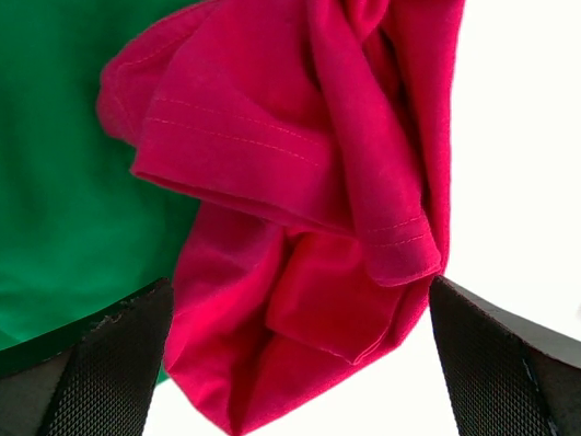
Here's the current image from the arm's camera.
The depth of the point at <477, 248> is 353 mm.
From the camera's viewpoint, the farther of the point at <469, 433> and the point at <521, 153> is the point at <521, 153>.
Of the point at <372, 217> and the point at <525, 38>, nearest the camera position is the point at <372, 217>.
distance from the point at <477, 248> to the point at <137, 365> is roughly 306 mm
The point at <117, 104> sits 144 mm from the camera.
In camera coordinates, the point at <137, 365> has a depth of 119 mm.
